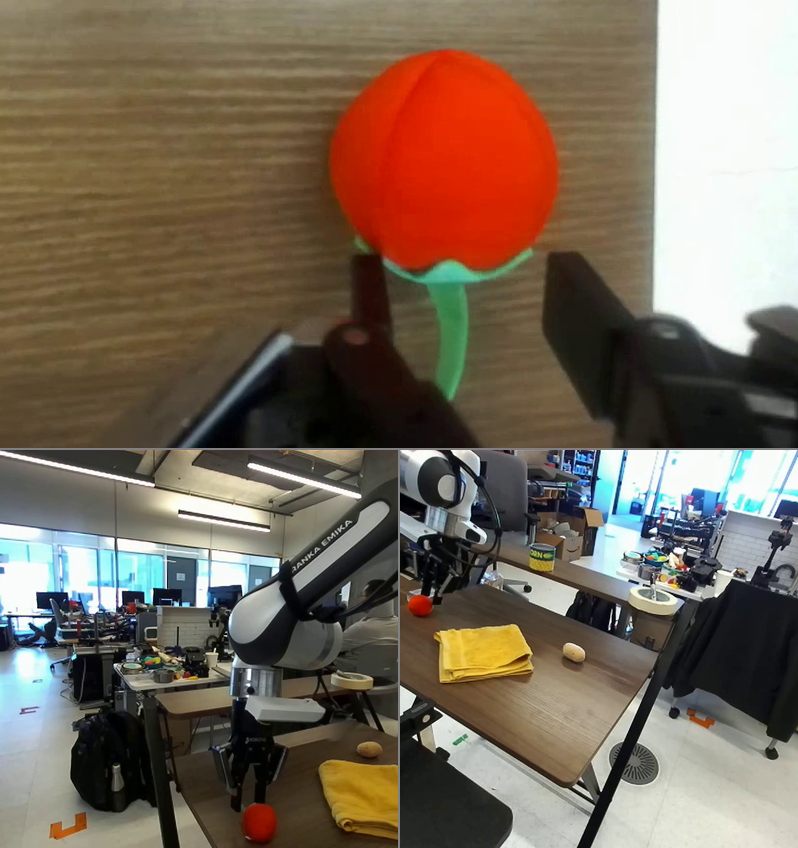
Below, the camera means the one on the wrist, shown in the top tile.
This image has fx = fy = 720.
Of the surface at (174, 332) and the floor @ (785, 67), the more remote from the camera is the floor @ (785, 67).
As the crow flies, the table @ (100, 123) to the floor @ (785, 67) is 85.3 centimetres.
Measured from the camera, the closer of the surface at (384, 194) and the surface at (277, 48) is the surface at (384, 194).
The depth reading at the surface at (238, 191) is 18.9 centimetres.
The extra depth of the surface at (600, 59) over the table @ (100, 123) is 2.8 centimetres.
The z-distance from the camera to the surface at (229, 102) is 18.5 centimetres.
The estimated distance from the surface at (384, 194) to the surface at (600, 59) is 8.5 centimetres.
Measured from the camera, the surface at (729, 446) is 9.0 centimetres away.
